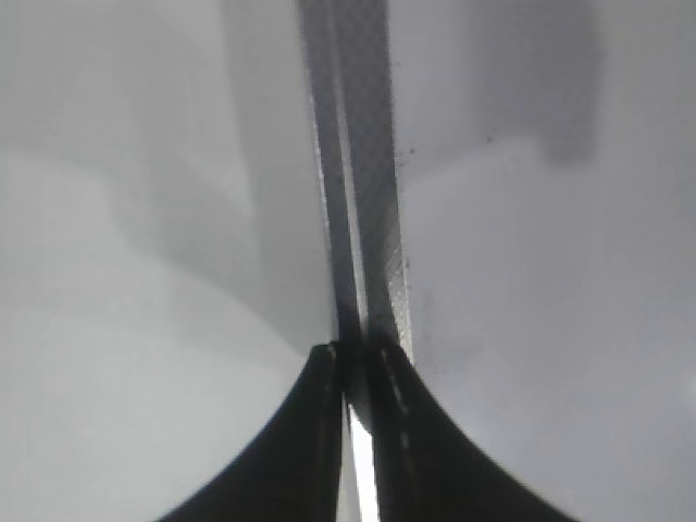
**How long would a straight line from the point at 381,290 to the point at 383,488 be?
A) 4 cm
B) 2 cm
C) 14 cm
D) 8 cm**
A

**Give an estimate of the distance between the point at 402,193 and the point at 84,464.
A) 10 cm
B) 3 cm
C) 2 cm
D) 5 cm**
A

**Looking at this photo, what's the depth of the point at 402,193?
A) 11 cm
B) 19 cm
C) 31 cm**
A

**between the point at 238,338 and the point at 383,488 which is further from camera
A) the point at 383,488
B) the point at 238,338**
B

**What is the direct line distance between the point at 59,308 and the point at 238,338?
A) 8 cm
B) 4 cm**
B

**camera to the point at 59,308 distance pls
A) 6 cm
B) 12 cm**
B

**Along the viewing direction, how far away is the point at 179,369?
A) 21 cm
B) 8 cm
C) 5 cm
D) 12 cm**
D

**Depth to the point at 381,290, please.
A) 8 cm
B) 12 cm**
B

